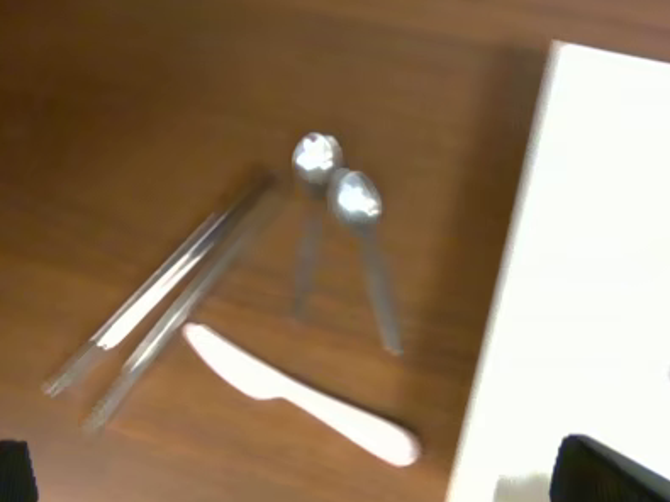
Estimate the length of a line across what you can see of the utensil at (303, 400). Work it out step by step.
True span: about 17.4 cm
Opposite edges: (189, 341), (417, 459)
Span in the image = sqrt((417 - 189)^2 + (459 - 341)^2) = 257 px
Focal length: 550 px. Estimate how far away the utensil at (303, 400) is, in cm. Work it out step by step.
Depth = focal length * true span / span in the image = 550 * 17.4 / 257 = 37.2 cm
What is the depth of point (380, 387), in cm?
37.3
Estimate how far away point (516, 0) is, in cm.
46.4
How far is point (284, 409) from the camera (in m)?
0.375
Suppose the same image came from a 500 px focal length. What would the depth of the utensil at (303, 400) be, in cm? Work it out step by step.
Depth = focal length * true span / span in the image = 500 * 17.4 / 257 = 33.9 cm
